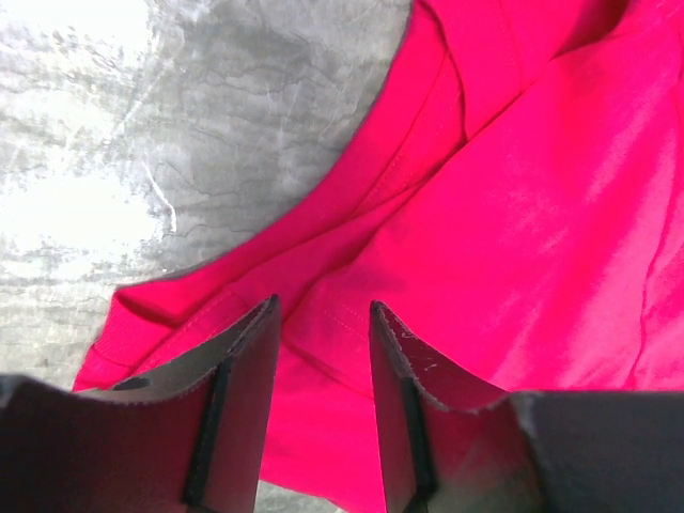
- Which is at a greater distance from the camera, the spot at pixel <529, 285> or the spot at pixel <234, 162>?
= spot at pixel <529, 285>
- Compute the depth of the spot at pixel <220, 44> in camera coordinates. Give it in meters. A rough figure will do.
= 0.13
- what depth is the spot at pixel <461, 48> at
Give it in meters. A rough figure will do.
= 0.14
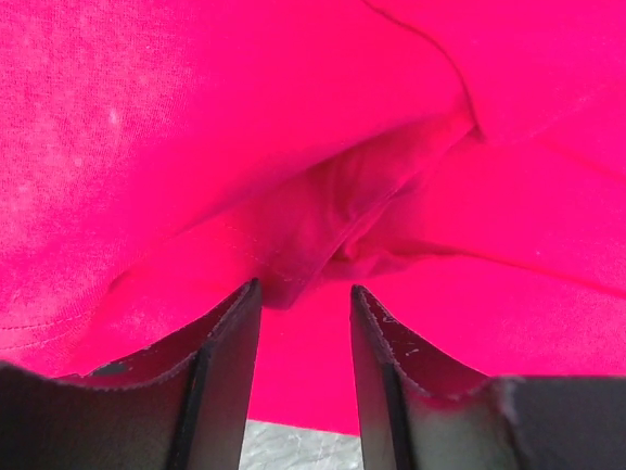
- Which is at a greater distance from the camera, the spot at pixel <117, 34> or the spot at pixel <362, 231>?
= spot at pixel <362, 231>
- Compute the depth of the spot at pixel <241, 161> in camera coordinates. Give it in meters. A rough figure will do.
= 0.13
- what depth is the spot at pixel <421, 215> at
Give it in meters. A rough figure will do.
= 0.17
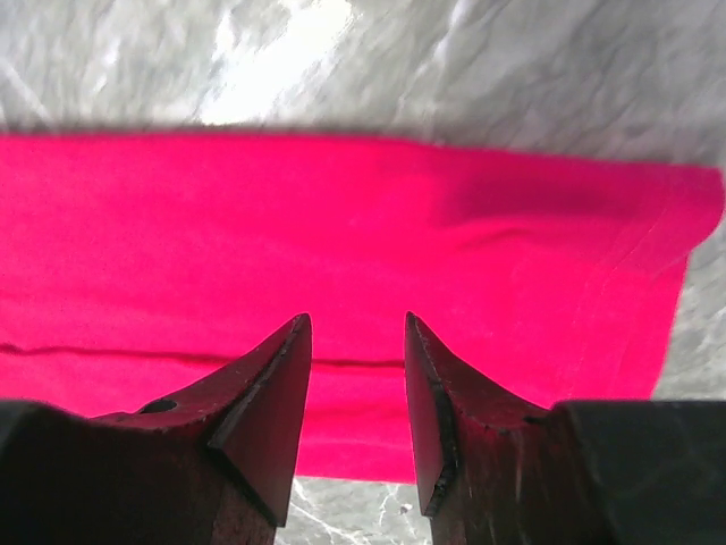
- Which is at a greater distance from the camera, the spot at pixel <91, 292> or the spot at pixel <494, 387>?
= spot at pixel <91, 292>
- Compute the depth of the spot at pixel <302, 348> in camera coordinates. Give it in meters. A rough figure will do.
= 0.13
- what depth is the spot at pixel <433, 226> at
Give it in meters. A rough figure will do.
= 0.17
